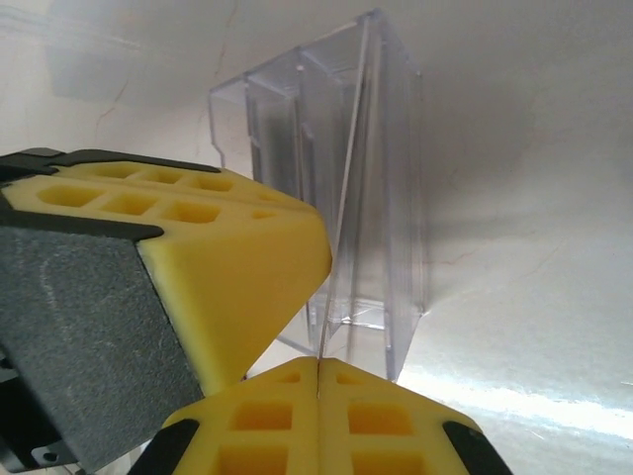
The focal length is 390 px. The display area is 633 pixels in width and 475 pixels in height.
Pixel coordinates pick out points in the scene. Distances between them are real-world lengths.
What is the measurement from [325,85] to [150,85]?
0.561 ft

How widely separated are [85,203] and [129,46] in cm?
27.7

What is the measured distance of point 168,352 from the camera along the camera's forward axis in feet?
0.24

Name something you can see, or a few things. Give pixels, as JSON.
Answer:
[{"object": "clear box", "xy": [376, 148]}]

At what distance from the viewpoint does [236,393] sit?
0.237 ft

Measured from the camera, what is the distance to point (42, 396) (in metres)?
0.07

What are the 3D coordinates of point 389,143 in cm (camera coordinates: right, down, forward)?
(2.8, -3.6, 14.8)

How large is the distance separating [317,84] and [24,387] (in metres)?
0.16

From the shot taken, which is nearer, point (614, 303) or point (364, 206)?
point (614, 303)

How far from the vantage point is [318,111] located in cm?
18.1

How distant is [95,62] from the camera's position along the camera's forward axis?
1.120ft

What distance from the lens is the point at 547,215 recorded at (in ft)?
0.43

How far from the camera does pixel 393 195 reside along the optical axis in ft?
0.50

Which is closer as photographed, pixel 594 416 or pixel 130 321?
pixel 130 321

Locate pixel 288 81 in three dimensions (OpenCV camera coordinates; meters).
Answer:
(-0.013, -0.077, 0.192)

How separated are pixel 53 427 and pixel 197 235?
1.99 inches

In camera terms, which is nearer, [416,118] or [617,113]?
[617,113]

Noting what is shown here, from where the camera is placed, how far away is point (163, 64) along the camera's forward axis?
0.27 meters
